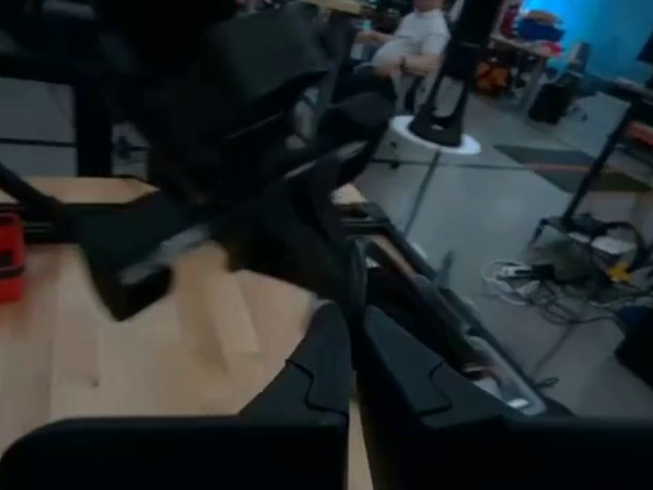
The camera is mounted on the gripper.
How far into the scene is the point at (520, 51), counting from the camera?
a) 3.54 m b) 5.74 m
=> b
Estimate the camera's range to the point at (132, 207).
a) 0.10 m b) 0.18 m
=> b
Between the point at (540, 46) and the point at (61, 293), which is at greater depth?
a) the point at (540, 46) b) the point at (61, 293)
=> a
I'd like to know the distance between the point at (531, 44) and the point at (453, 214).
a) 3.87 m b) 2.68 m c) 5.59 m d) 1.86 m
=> a
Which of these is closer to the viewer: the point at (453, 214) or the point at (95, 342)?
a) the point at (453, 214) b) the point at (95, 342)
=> b
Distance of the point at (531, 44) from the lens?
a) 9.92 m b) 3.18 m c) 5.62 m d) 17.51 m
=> c
